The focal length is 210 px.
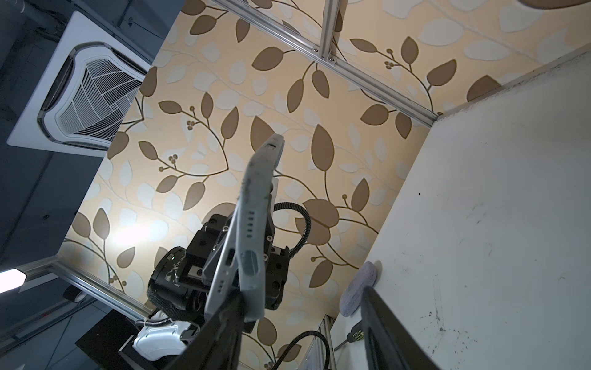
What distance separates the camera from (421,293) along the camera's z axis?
38.0cm

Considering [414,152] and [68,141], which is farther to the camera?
[68,141]

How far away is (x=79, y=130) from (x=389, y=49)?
7.864 ft

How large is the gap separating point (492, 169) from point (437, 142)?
0.787ft

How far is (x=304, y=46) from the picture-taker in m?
0.715

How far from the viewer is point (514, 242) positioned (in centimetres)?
27.4

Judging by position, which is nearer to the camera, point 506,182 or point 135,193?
point 506,182

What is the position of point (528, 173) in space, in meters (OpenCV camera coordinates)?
(0.327, -0.008, 0.300)

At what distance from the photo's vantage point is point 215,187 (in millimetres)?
732

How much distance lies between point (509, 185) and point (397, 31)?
0.389m

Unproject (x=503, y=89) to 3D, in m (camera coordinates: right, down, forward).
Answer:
(0.430, -0.181, 0.445)

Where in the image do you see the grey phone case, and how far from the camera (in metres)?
(255, 269), 0.087 metres

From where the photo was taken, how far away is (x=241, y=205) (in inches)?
3.30

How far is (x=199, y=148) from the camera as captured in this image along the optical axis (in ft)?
2.406

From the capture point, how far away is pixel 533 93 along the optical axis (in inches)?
14.17

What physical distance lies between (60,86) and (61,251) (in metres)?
1.426

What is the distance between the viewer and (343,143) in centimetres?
73.3

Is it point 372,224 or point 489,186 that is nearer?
point 489,186
